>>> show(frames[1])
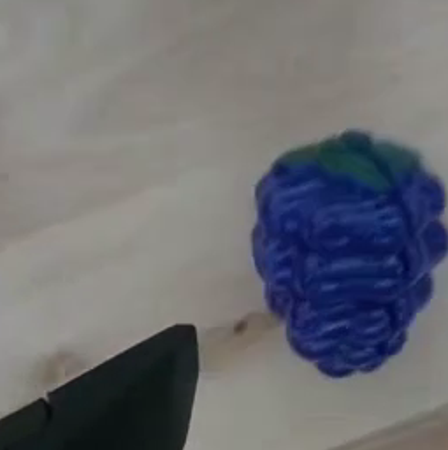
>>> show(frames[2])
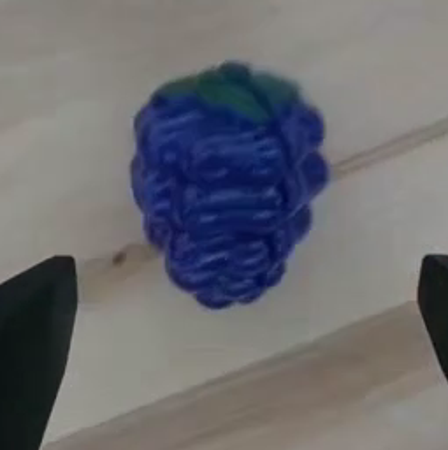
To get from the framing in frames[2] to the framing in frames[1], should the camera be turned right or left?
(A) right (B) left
(B)
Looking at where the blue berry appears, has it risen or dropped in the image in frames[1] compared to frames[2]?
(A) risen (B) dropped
(B)
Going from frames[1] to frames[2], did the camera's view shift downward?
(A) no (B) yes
(B)
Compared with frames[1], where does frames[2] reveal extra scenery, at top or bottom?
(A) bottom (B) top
(A)
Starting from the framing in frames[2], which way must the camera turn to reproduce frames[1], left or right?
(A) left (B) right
(A)
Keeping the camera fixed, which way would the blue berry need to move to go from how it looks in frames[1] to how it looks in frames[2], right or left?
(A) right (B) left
(B)
